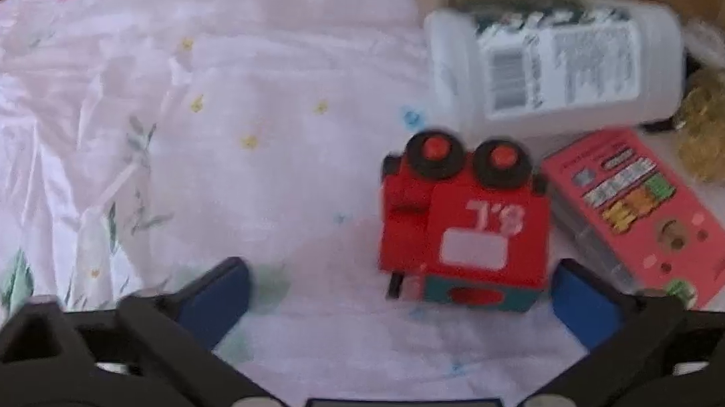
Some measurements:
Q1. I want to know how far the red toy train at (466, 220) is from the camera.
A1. 138 millimetres

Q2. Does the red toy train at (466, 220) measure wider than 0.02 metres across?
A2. yes

